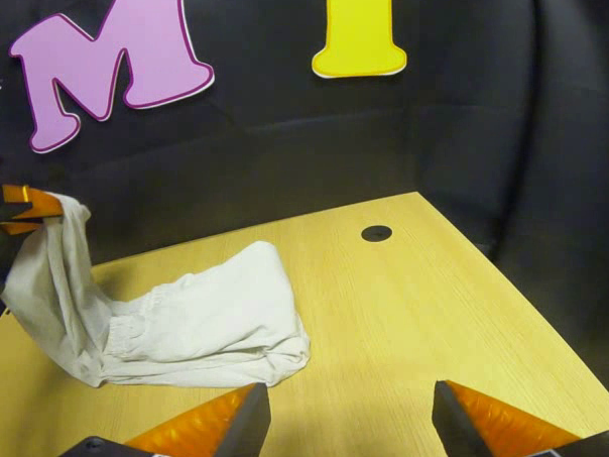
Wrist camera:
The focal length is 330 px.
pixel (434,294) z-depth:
16.1 inches
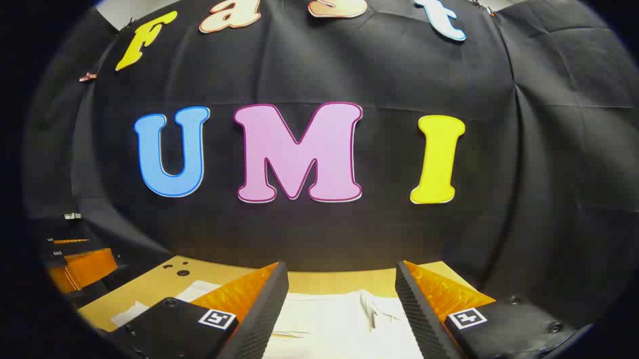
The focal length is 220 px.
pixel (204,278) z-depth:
26.1 inches
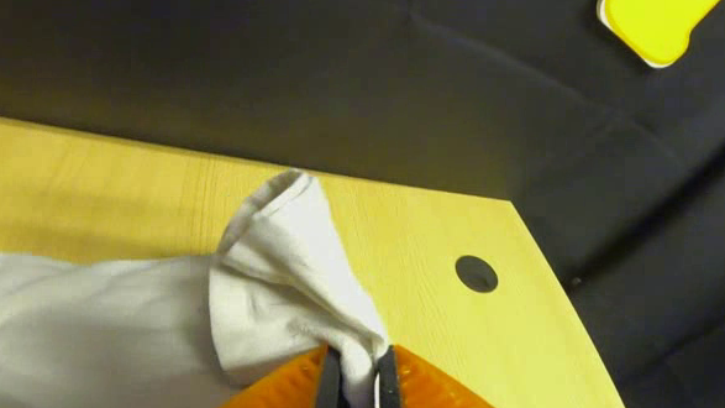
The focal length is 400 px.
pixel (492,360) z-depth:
12.6 inches
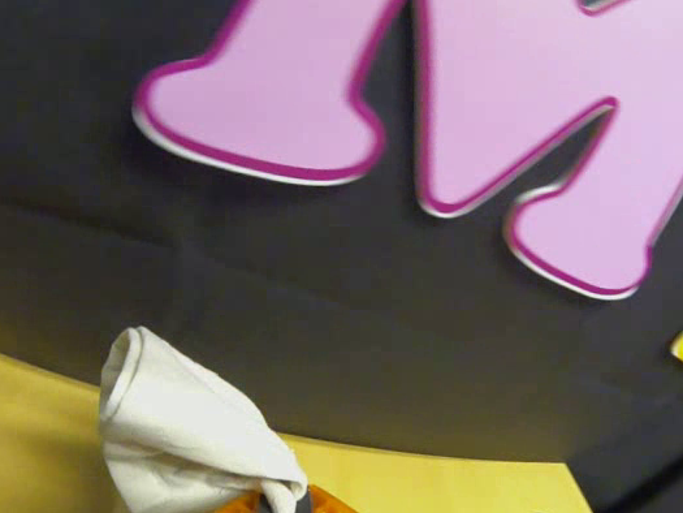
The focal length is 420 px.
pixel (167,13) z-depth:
5.9 inches
